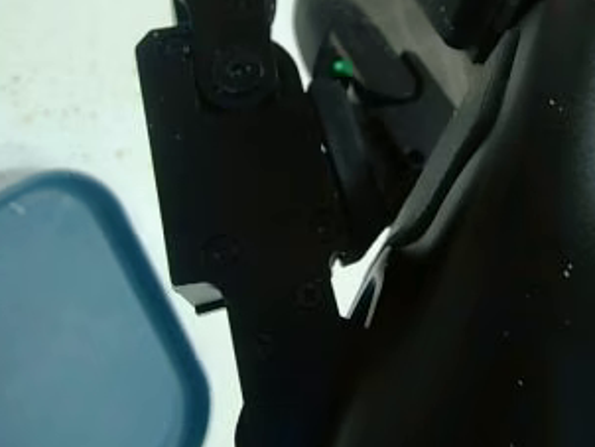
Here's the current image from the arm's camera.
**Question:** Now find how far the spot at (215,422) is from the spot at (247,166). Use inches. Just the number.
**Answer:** 11.7

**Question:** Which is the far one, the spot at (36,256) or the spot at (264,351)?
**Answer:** spot at (36,256)

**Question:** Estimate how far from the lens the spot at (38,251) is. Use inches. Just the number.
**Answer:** 10.7

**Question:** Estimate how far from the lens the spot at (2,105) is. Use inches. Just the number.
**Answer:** 10.4

